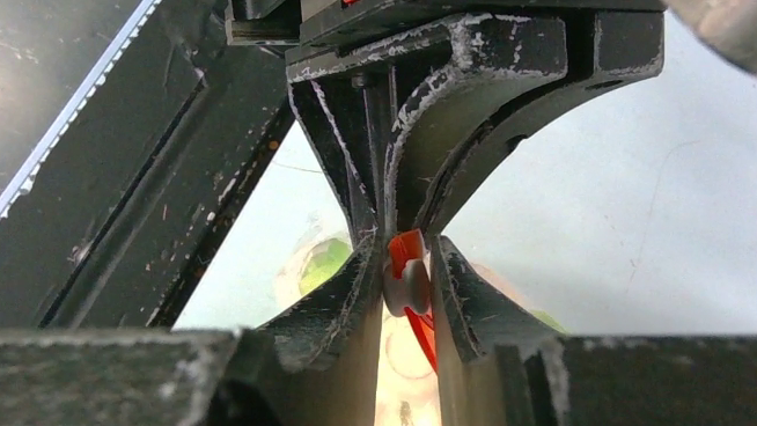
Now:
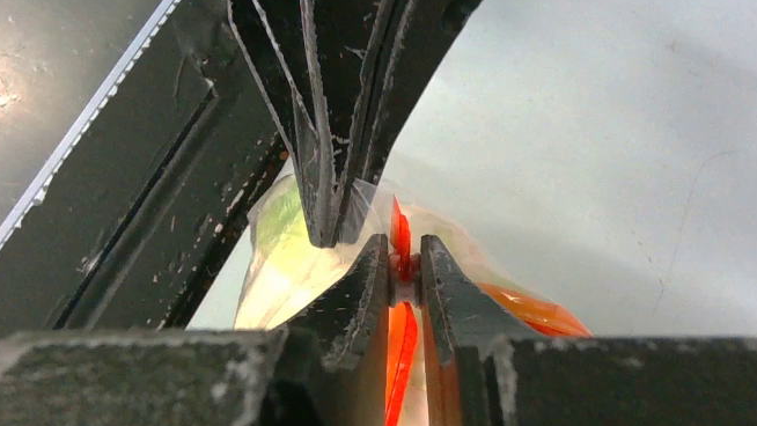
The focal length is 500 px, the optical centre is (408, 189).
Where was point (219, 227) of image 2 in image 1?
[211, 215]
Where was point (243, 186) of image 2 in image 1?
[235, 175]
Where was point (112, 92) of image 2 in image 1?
[100, 81]
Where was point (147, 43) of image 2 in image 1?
[135, 33]
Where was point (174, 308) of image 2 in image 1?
[167, 296]
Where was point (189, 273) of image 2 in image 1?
[181, 261]
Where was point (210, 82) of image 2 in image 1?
[200, 72]
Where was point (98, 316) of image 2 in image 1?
[90, 305]
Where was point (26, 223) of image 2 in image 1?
[12, 213]
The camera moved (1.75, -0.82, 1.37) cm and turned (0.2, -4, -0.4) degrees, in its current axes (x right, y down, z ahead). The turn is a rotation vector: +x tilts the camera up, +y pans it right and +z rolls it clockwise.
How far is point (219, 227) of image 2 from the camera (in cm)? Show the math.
Same point in image 1: (211, 215)
Lens distortion: small
With the camera's turn undone = (211, 215) rotated by (-0.2, 4, 0.4) degrees = (250, 215)
Shift in x = 250 - 219 = 31 px
Pixels from centre = 250 - 408 = -158 px
Depth = (focal length * move right - pixels from centre * move ahead) / shift = (500 * 1.75 - (-158) * 1.37) / 31 = (875 - (-216.46)) / 31 = 1091.46 / 31 = 35.2 cm
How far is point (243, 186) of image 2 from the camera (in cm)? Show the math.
Same point in image 1: (235, 175)
Lens distortion: small
With the camera's turn undone = (235, 175) rotated by (-0.2, 4, 0.4) degrees = (273, 176)
Shift in x = 273 - 243 = 30 px
Pixels from centre = 273 - 408 = -135 px
Depth = (focal length * move right - pixels from centre * move ahead) / shift = (500 * 1.75 - (-135) * 1.37) / 30 = (875 - (-184.95)) / 30 = 1059.95 / 30 = 35.3 cm
